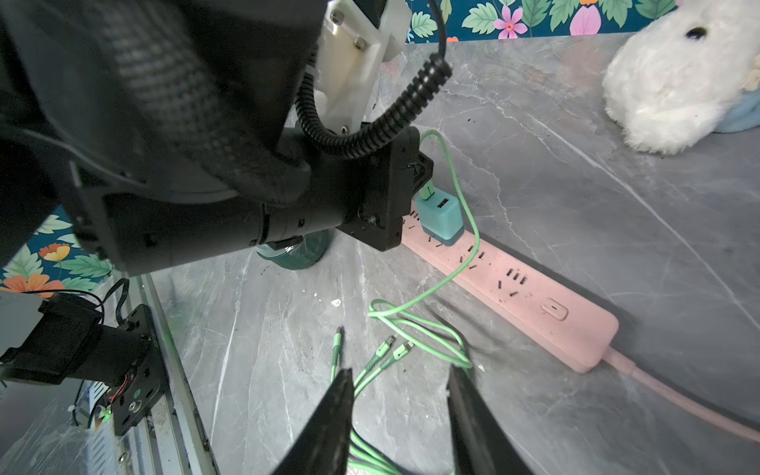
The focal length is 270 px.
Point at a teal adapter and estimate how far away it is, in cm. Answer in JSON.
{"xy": [439, 208], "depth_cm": 24.2}
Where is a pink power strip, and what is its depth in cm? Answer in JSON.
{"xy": [566, 323], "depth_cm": 19.9}
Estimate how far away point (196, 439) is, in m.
0.302
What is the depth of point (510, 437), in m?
0.199
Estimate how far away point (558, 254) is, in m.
0.255
